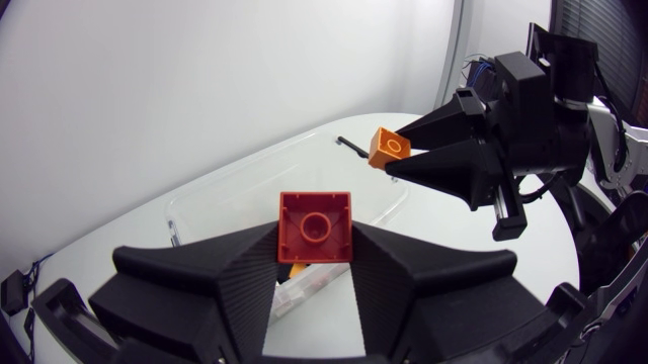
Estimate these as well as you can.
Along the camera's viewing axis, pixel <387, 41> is 0.740 meters out.
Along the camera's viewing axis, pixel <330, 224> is 0.096 meters out.
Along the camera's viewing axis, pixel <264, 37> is 0.482 meters out.
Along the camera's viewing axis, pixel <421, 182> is 0.163 meters out.
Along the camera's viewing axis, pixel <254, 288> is 0.062 meters out.
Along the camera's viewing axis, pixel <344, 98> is 0.771 meters out.
